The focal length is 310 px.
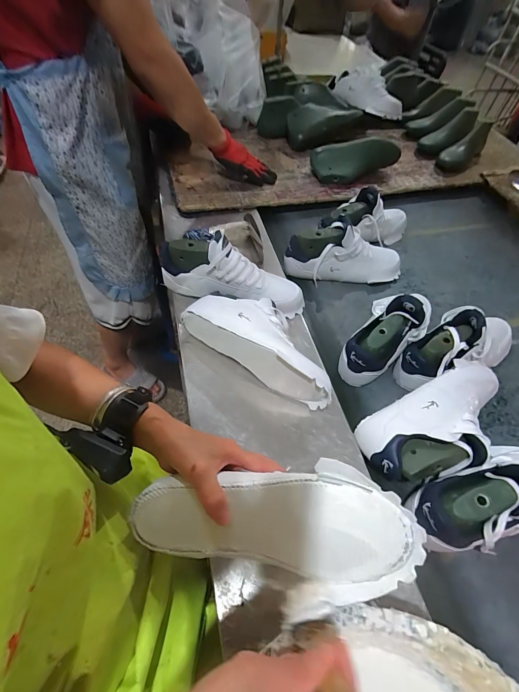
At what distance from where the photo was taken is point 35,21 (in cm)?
52.3

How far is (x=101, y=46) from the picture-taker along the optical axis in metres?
0.61

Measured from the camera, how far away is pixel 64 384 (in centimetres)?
35.5

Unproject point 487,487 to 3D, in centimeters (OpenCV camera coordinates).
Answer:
(28.0, 17.3, 38.6)

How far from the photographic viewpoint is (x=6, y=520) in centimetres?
16.3

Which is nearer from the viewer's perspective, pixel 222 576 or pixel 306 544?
pixel 306 544

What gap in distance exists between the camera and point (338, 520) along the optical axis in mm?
291

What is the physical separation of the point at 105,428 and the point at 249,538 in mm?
192

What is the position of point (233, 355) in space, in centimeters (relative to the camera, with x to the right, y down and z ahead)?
(-4.3, 1.5, 52.2)

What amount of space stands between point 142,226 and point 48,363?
591 mm

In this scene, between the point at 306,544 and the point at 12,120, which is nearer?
the point at 306,544

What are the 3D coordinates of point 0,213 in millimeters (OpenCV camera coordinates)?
(-1518, -776, 1842)

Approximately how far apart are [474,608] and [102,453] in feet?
1.62

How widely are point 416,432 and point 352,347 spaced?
0.17m

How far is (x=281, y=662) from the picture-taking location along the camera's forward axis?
19.9 centimetres

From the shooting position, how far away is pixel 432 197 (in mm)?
921

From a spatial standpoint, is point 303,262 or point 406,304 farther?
point 303,262

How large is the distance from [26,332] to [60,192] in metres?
0.54

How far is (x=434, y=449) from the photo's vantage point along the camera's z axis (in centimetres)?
43.6

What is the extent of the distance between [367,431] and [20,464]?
0.42 meters

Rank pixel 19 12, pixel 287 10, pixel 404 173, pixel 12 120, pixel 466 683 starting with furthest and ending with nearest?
1. pixel 287 10
2. pixel 404 173
3. pixel 12 120
4. pixel 19 12
5. pixel 466 683

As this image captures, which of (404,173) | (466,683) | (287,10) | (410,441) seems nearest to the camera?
(466,683)

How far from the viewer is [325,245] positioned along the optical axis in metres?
0.67
